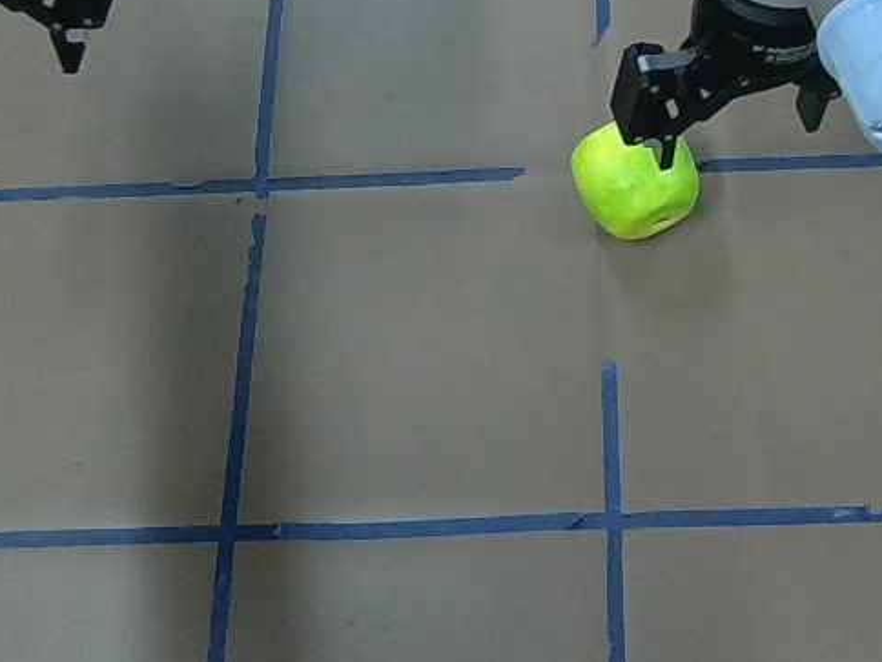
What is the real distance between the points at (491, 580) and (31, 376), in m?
0.336
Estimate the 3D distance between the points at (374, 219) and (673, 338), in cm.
22.1
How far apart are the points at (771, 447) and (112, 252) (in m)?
0.464
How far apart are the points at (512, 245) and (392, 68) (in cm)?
16.6
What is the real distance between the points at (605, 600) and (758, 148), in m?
0.319
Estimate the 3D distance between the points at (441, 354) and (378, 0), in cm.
28.2
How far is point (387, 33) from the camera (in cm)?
94.2
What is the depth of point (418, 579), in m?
0.776
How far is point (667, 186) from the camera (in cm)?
80.6
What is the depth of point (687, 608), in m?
0.761
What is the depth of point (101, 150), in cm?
91.1
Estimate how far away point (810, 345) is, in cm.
82.8
